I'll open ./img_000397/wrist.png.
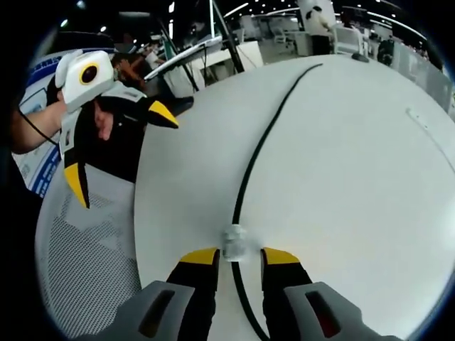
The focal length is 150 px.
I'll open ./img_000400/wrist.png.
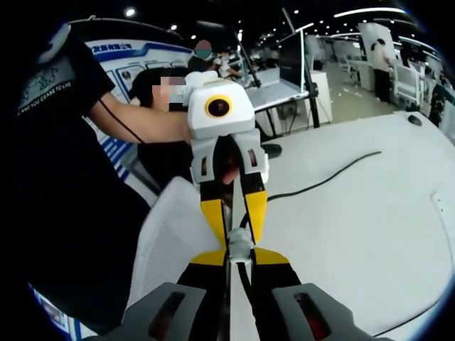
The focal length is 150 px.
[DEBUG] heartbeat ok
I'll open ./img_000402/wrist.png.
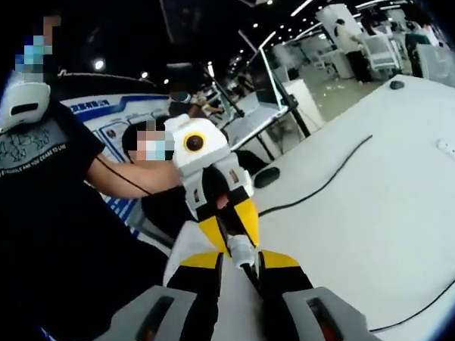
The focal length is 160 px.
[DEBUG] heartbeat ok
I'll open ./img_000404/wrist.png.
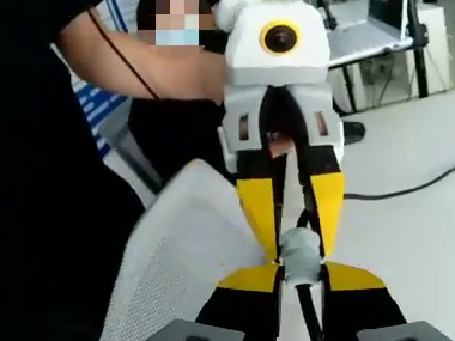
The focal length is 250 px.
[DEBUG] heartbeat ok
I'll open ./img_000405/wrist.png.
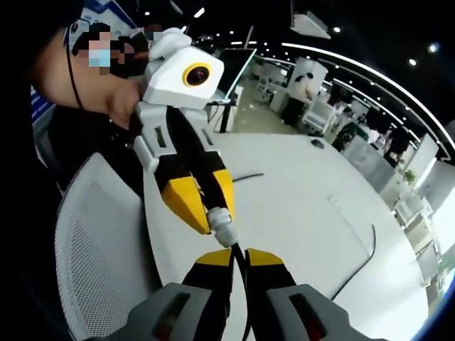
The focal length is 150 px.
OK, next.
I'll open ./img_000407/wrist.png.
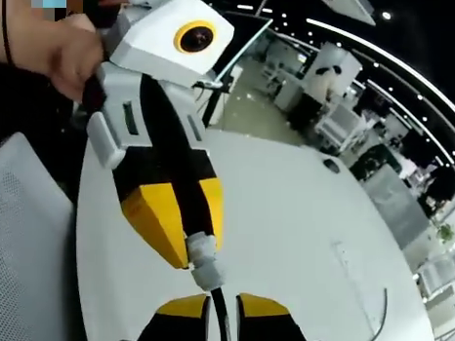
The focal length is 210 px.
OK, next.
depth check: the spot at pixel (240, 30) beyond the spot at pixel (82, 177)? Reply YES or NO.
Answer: YES
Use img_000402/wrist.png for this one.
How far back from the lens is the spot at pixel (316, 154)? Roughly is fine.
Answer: 46 cm from the camera.
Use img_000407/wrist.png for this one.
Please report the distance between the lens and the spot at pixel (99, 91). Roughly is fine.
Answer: About 9 cm from the camera.
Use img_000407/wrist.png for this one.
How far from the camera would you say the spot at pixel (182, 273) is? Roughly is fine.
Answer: Around 28 cm.
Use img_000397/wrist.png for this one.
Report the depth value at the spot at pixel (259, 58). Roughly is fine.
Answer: It's about 137 cm away.
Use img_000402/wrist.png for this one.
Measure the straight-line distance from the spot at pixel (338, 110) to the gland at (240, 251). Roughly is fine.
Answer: That's roughly 253 cm.
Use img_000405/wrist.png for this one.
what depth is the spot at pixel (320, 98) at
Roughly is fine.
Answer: I'd estimate 227 cm.
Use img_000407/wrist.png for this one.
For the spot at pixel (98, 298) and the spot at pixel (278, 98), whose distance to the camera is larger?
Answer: That's the spot at pixel (278, 98).
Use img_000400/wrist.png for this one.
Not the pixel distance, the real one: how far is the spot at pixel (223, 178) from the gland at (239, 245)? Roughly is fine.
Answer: I get 10 cm.
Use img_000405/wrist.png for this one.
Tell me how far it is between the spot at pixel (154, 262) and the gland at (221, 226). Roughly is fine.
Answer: It comes to 23 cm.
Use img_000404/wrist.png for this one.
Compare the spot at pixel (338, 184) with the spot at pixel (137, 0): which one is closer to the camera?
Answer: The spot at pixel (338, 184) is in front.
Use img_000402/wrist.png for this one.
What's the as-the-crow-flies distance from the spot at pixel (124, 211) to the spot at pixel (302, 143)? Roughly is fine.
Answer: ~153 cm
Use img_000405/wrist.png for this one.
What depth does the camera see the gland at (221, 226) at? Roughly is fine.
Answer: Close to 11 cm.
